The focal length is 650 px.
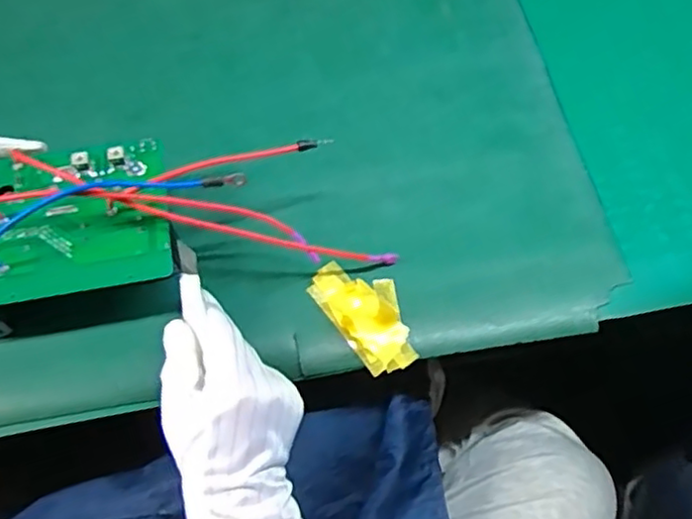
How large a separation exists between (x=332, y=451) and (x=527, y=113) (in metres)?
0.320

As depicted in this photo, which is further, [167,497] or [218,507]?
[167,497]

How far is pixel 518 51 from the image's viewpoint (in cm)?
56.0

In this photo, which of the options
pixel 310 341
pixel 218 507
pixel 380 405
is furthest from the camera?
pixel 380 405

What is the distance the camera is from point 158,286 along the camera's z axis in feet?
1.529

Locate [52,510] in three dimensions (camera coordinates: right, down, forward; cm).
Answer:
(-22.9, 19.7, 53.1)

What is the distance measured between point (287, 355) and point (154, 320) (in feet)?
0.312

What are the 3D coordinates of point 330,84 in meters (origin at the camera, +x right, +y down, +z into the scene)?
(-0.013, -0.150, 0.552)

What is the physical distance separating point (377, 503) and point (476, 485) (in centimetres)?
13.8

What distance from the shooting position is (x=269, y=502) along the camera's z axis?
0.400 m

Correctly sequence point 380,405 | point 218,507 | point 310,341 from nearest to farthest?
point 218,507 → point 310,341 → point 380,405

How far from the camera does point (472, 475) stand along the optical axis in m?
0.602

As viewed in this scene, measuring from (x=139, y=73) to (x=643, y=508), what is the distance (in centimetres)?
85.8

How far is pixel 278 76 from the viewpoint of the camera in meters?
0.557

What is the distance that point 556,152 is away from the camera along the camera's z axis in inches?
20.57

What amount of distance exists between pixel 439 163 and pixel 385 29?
146 mm

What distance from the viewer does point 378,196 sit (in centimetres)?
50.8

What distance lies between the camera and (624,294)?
18.42 inches

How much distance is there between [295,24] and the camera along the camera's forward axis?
0.579 meters

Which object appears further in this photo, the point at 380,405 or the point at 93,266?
the point at 380,405

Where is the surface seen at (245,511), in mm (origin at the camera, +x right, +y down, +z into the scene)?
(-59, 148, 391)

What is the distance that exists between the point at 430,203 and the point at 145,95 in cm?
25.7
